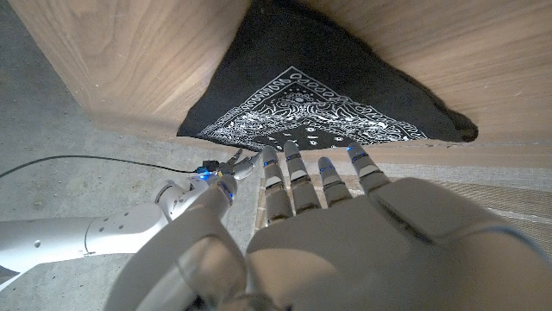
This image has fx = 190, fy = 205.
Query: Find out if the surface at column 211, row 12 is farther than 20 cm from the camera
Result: no
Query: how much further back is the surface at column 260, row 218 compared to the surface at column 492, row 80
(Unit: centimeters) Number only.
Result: 94.4
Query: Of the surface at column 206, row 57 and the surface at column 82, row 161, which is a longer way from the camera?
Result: surface at column 82, row 161
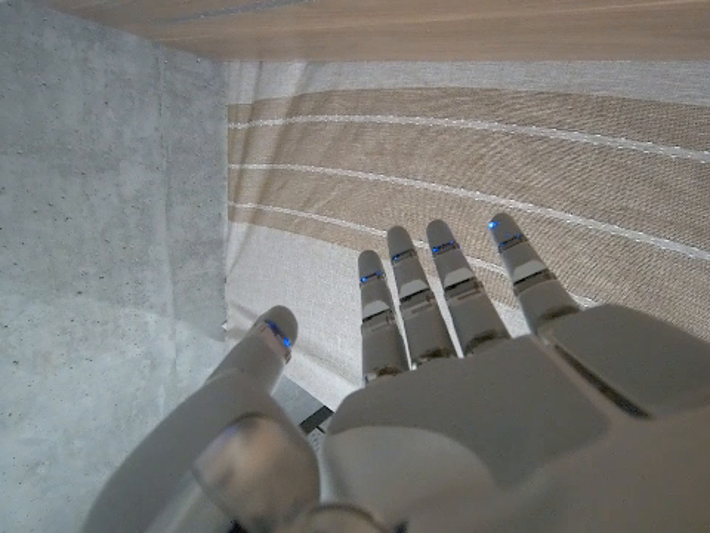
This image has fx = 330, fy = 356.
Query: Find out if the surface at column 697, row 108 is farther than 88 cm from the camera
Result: no
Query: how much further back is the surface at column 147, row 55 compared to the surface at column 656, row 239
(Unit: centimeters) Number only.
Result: 41.7
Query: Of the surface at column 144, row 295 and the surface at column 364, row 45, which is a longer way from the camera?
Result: surface at column 144, row 295
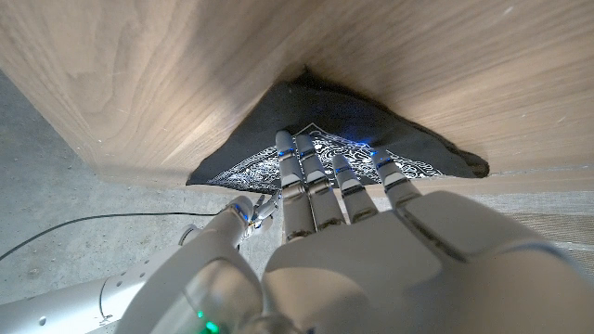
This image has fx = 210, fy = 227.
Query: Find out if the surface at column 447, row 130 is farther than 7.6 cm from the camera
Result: yes
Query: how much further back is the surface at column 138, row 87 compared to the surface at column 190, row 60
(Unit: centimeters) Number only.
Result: 2.1
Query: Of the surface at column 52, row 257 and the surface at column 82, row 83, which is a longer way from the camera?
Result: surface at column 52, row 257
